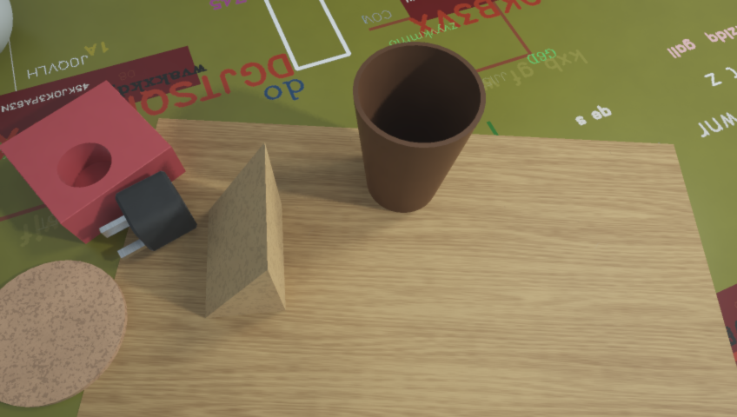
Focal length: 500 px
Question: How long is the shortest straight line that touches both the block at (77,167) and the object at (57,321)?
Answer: Around 14 millimetres

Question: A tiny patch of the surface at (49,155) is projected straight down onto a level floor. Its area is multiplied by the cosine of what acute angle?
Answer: Around 0°

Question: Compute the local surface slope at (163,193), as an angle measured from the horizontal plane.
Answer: Around 0°

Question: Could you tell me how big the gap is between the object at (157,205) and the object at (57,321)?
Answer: Around 13 millimetres

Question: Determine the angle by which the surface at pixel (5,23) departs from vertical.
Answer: Around 16°

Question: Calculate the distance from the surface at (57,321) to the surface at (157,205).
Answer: Around 98 millimetres

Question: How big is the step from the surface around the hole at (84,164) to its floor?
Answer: Around 24 millimetres

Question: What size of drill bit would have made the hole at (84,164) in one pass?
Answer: Around 35 millimetres

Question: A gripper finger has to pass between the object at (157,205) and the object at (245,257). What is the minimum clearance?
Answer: Around 8 millimetres

